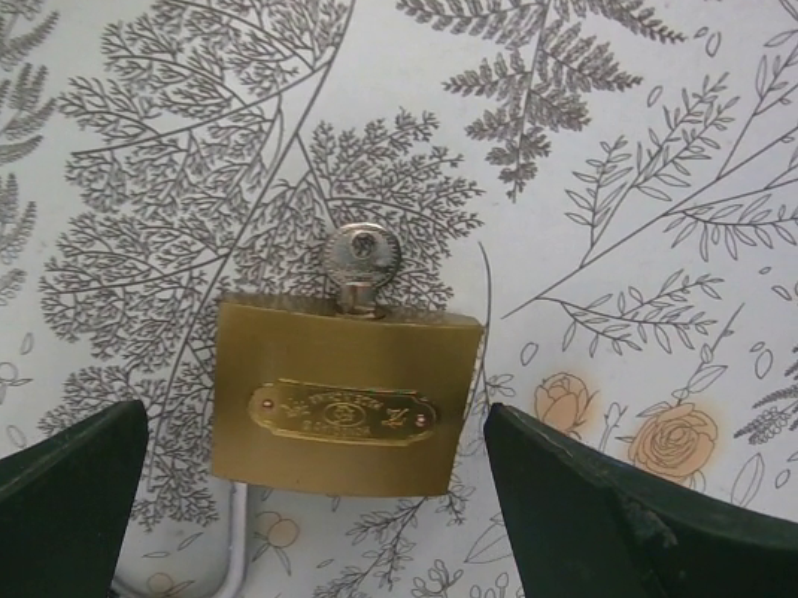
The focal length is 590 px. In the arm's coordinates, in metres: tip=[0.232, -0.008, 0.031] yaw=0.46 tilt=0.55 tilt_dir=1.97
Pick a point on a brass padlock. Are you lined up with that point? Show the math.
Brass padlock: pixel (342, 392)
Going straight down, the gripper lands at: (317, 417)
Gap right in the image ≈ 0.007 m
Gap up in the image ≈ 0.007 m
Image right, in the arm's axes = (cos(yaw), sin(yaw)) = (cos(0.46), sin(0.46)) = (0.896, 0.444)
Image up, in the arm's axes = (-sin(yaw), cos(yaw)) = (-0.444, 0.896)
Move = gap right · image right + gap up · image up = 0.007 · (0.896, 0.444) + 0.007 · (-0.444, 0.896) = (0.003, 0.009) m
New position = tip + move = (0.232, -0.008) + (0.003, 0.009) = (0.235, 0.001) m
Distance to move = √(0.003² + 0.009²) = 0.009 m
Lined up (within 0.02 m)? 0.009 < 0.02, so yes
